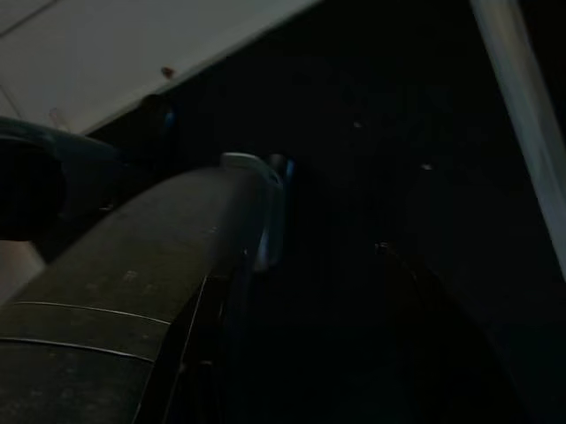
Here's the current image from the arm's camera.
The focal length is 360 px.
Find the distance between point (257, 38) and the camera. It's roughly 56.3 cm from the lens.
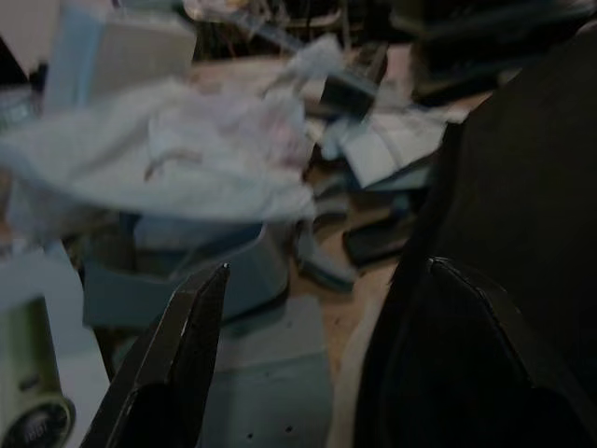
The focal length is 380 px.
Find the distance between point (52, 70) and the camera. It's roughly 22.3 cm from the lens.
